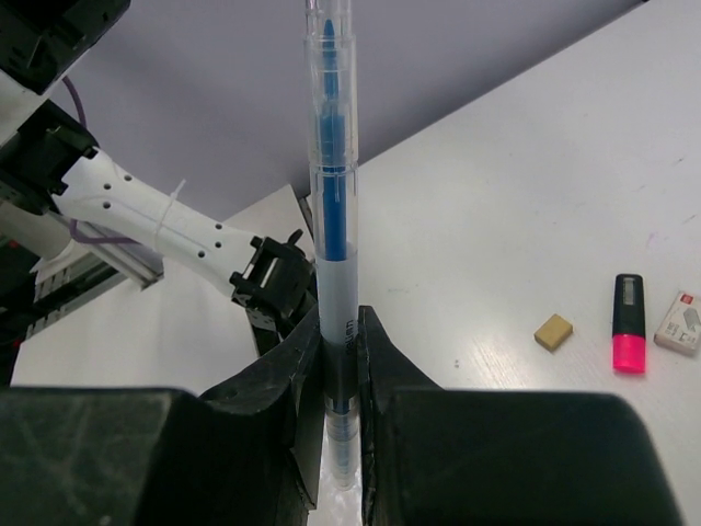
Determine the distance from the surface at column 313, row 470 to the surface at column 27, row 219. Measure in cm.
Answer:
About 102 cm
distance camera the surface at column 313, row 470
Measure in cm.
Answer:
About 11 cm
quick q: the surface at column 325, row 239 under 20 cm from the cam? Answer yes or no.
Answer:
Yes
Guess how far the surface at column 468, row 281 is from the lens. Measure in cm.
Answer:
About 52 cm
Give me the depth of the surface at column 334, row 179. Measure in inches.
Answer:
About 4 in
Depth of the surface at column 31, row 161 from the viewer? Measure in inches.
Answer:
About 15 in
